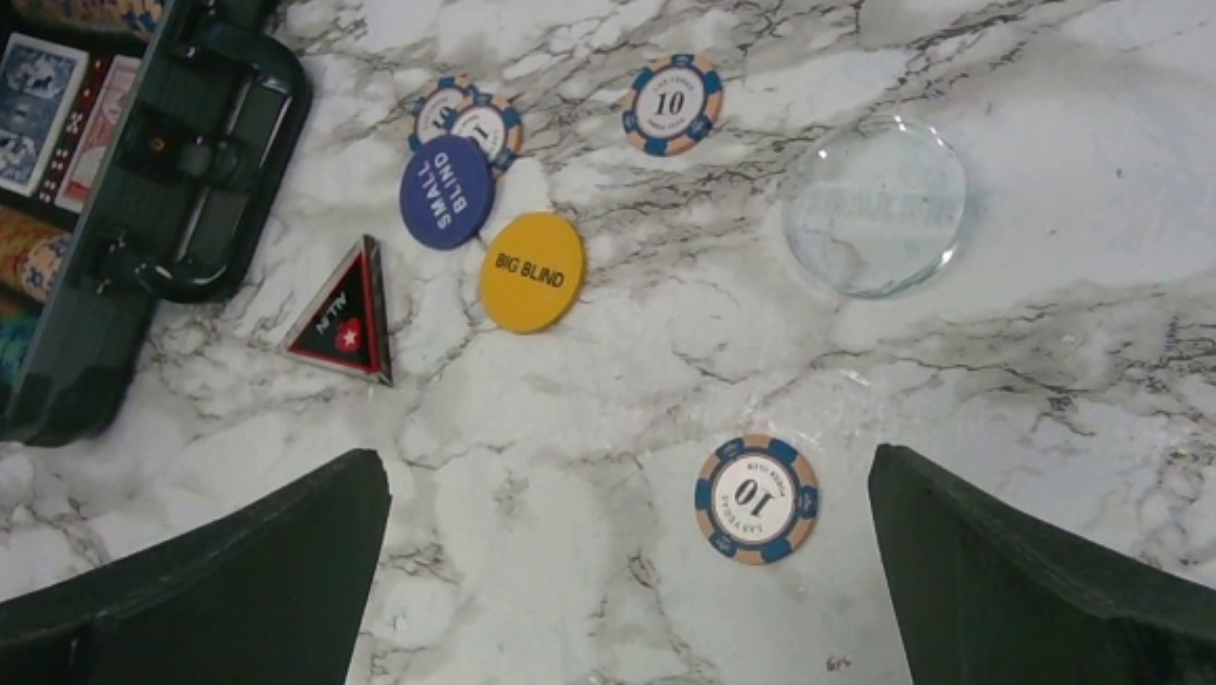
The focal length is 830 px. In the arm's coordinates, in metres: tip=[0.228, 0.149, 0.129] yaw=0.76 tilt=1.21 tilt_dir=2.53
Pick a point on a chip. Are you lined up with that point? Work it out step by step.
Chip: pixel (754, 497)
Going straight down, the gripper lands at: (819, 520)
Error right in the image ≈ -0.019 m
Error up in the image ≈ 0.009 m
Image right, in the arm's axes = (cos(yaw), sin(yaw)) = (cos(0.76), sin(0.76)) = (0.725, 0.689)
Image up, in the arm's axes = (-sin(yaw), cos(yaw)) = (-0.689, 0.725)
Move = error right × image right + error up × image up = -0.019 × (0.725, 0.689) + 0.009 × (-0.689, 0.725) = (-0.020, -0.007) m
New position = tip + move = (0.228, 0.149) + (-0.020, -0.007) = (0.208, 0.142) m
Distance to move = √((-0.020)² + (-0.007)²) = 0.021 m
Lined up (within 0.02 m)? 0.021 ≥ 0.02, so no
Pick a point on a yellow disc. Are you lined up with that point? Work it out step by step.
Yellow disc: pixel (532, 277)
Going straight down, the gripper lands at: (819, 520)
Error right in the image ≈ -0.104 m
Error up in the image ≈ 0.096 m
Image right, in the arm's axes = (cos(yaw), sin(yaw)) = (cos(0.76), sin(0.76)) = (0.725, 0.689)
Image up, in the arm's axes = (-sin(yaw), cos(yaw)) = (-0.689, 0.725)
Move = error right × image right + error up × image up = -0.104 × (0.725, 0.689) + 0.096 × (-0.689, 0.725) = (-0.142, -0.002) m
New position = tip + move = (0.228, 0.149) + (-0.142, -0.002) = (0.086, 0.147) m
Distance to move = √((-0.142)² + (-0.002)²) = 0.142 m
Lined up (within 0.02 m)? 0.142 ≥ 0.02, so no
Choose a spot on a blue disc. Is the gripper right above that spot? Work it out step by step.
Blue disc: pixel (448, 193)
Going straight down, the gripper lands at: (819, 520)
Error right in the image ≈ -0.144 m
Error up in the image ≈ 0.139 m
Image right, in the arm's axes = (cos(yaw), sin(yaw)) = (cos(0.76), sin(0.76)) = (0.725, 0.689)
Image up, in the arm's axes = (-sin(yaw), cos(yaw)) = (-0.689, 0.725)
Move = error right × image right + error up × image up = -0.144 × (0.725, 0.689) + 0.139 × (-0.689, 0.725) = (-0.200, 0.002) m
New position = tip + move = (0.228, 0.149) + (-0.200, 0.002) = (0.028, 0.151) m
Distance to move = √((-0.200)² + 0.002²) = 0.200 m
Lined up (within 0.02 m)? 0.200 ≥ 0.02, so no
